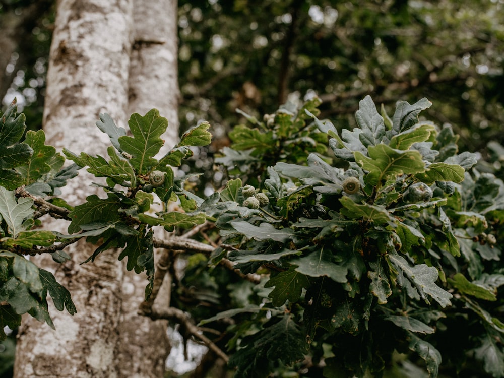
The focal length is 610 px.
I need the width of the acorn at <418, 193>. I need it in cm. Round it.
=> 2 cm
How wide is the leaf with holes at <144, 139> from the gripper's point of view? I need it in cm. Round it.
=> 5 cm
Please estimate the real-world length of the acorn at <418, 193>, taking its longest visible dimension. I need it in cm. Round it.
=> 3 cm
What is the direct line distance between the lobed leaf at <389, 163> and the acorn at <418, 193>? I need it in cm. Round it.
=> 7 cm
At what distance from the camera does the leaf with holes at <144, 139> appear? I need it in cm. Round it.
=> 74 cm
